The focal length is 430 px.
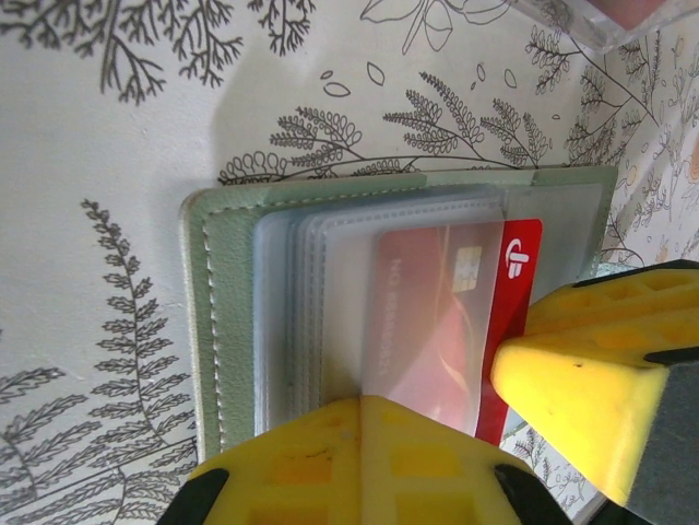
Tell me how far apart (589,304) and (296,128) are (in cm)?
10.1

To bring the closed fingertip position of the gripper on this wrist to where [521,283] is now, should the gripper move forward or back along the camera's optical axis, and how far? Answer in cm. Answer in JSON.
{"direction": "forward", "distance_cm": 2.2}

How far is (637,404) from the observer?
86mm

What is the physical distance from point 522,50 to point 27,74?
0.364 feet

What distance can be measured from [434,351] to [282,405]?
40 millimetres

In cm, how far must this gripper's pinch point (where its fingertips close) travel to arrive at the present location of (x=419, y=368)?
2.0

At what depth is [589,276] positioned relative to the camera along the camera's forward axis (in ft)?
0.562

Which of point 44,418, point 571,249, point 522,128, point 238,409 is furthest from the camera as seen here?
point 571,249

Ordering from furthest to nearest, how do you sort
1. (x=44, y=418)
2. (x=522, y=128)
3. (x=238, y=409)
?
(x=522, y=128), (x=238, y=409), (x=44, y=418)

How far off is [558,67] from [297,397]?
119 mm

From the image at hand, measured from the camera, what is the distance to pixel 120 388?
0.073 meters

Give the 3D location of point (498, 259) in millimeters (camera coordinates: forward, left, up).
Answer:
(111, -38, 1)

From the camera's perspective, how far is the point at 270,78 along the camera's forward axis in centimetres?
7.3

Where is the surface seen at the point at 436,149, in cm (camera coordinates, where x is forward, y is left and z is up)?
(10.4, -2.0, 2.8)

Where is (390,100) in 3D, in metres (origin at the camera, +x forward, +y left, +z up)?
(0.091, -0.008, 0.035)

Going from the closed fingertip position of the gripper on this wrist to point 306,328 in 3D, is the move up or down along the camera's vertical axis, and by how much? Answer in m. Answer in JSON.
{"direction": "up", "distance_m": 0.022}

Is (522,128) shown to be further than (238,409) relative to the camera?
Yes

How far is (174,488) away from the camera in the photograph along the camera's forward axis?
0.086 metres

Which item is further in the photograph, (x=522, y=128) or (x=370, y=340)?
(x=522, y=128)

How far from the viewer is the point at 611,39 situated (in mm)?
134

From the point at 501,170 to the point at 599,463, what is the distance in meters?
0.078

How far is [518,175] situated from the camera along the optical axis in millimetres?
123

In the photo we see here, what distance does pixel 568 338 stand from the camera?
109 millimetres

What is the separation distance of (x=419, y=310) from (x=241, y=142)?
5.3cm

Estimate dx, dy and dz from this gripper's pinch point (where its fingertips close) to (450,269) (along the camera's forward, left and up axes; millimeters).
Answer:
(8, -21, 33)

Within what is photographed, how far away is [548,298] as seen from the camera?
13.6 cm
